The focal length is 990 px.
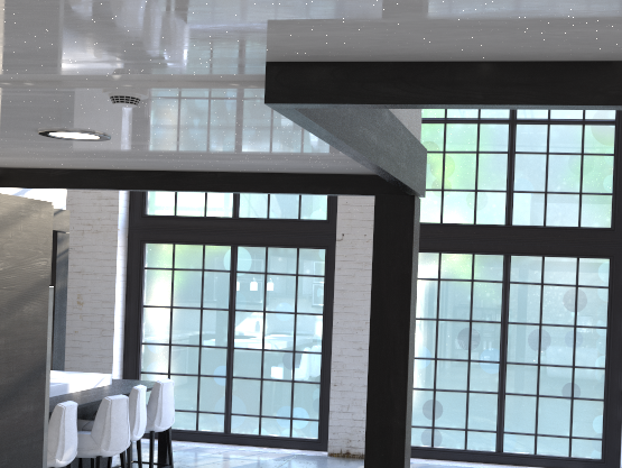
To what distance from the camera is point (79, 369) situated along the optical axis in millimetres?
11169

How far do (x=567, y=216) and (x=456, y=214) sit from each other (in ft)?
3.81

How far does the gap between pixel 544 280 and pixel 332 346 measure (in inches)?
91.9

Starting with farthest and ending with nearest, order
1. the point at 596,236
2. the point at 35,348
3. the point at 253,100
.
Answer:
the point at 596,236
the point at 35,348
the point at 253,100

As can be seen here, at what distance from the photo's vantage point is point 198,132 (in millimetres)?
3060

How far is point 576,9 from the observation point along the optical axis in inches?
60.2

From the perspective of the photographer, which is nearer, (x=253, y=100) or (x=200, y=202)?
(x=253, y=100)

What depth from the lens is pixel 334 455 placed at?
10402 mm

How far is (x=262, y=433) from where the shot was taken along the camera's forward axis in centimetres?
1094

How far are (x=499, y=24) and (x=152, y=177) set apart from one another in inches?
109

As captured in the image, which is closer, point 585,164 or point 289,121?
point 289,121

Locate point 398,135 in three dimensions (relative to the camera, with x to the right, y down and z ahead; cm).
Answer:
(29, -33, 330)

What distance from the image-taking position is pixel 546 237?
10.2 meters

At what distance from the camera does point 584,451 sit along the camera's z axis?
10.1m

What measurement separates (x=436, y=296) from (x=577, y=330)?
152cm

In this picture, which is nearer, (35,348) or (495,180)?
(35,348)

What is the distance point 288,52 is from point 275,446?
9317 millimetres

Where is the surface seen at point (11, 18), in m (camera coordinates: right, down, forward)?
(-0.52, -0.37, 1.78)

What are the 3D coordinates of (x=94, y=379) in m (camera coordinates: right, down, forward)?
(-1.82, 1.23, 8.46)

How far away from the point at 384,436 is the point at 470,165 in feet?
23.2

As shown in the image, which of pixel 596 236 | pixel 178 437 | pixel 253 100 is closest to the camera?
pixel 253 100

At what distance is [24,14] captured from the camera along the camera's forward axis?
1743mm

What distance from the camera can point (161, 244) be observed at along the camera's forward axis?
1135cm
